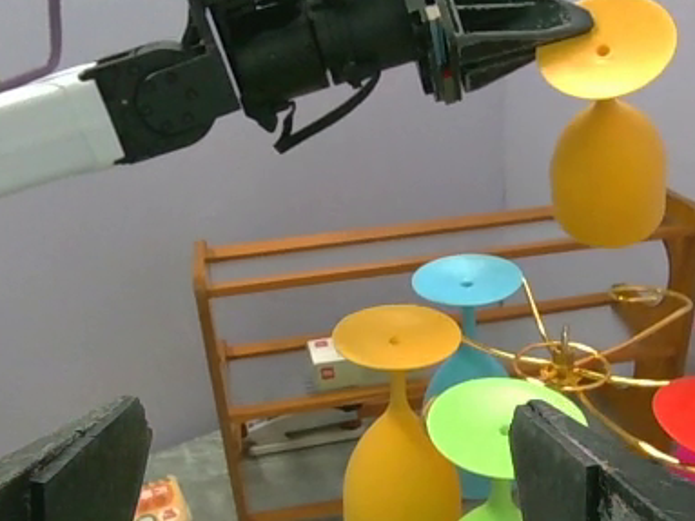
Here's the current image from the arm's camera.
Q: depth of the surface at (x=646, y=106)
A: 82.1 cm
Q: which one closer to camera, the surface at (x=478, y=39) or the surface at (x=195, y=198)?
A: the surface at (x=478, y=39)
Q: Report the depth value at the surface at (x=298, y=373).
A: 78.2 cm
Q: How far into the scene is the surface at (x=412, y=313), counting from the camera?
A: 44.3 cm
